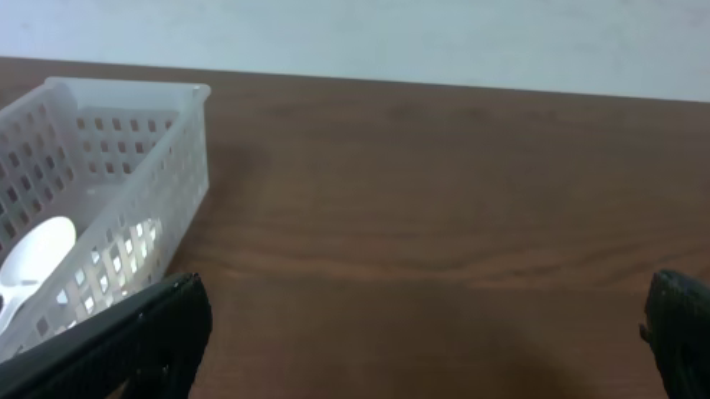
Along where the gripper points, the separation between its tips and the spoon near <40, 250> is 16.7 cm.
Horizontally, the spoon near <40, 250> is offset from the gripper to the left.
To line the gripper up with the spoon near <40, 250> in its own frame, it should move 24.4 cm left and 11.8 cm down.
